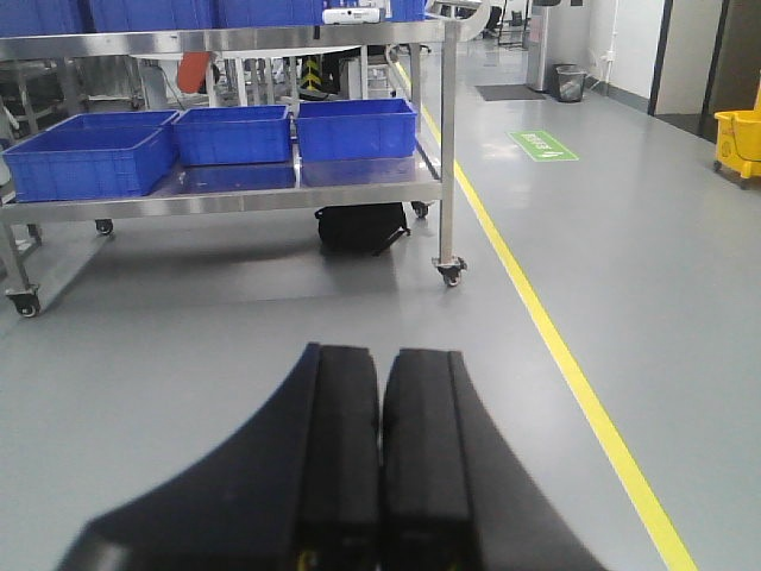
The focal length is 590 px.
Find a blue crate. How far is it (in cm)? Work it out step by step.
Location: (373, 127)
Opposite edges: (298, 132), (414, 126)
Size in pixels = sqrt((414 - 298)^2 + (132 - 126)^2) = 116 px
Real size ≈ 42.8 cm
Depth = focal length * real size / size in pixels = 590 * 42.8 / 116 = 217.7 cm
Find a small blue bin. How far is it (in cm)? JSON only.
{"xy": [109, 163], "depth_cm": 186.9}
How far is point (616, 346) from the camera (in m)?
1.75
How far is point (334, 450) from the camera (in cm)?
8.5
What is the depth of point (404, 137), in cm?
221.2
